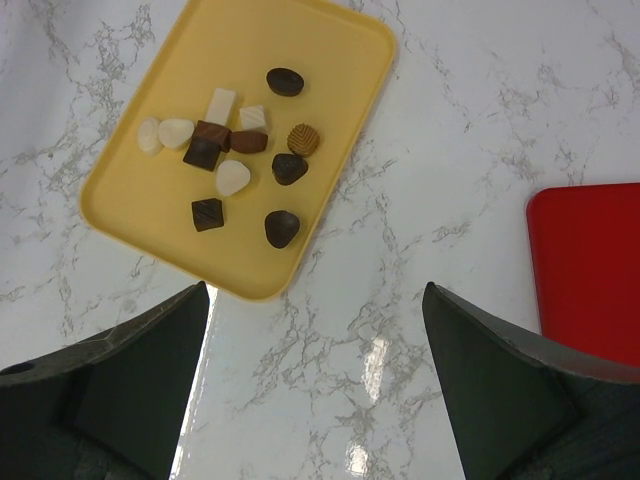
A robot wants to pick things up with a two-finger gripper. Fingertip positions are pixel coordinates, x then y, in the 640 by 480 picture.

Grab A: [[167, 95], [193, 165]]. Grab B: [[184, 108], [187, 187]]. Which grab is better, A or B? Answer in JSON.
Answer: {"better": "B", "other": "finger_hits_object"}

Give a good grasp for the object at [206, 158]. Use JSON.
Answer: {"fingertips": [[188, 111], [195, 186]]}

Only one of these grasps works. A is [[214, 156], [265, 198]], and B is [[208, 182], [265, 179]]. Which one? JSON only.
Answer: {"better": "B", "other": "blocked"}

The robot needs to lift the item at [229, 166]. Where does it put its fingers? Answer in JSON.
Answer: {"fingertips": [[212, 200], [259, 166]]}

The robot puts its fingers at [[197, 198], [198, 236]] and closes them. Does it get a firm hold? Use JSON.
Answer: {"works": true}

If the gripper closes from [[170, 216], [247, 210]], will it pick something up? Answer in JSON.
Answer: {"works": true}

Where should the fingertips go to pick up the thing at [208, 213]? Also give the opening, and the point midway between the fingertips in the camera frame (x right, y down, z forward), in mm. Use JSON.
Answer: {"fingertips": [[181, 220], [234, 211]], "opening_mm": 51, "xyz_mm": [-104, -24, 371]}

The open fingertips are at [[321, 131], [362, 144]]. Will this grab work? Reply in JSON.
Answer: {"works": false, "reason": "finger_hits_object"}

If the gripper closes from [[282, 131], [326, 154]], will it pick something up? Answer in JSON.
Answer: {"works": true}

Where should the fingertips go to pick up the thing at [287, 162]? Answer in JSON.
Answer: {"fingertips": [[272, 197], [315, 119]]}

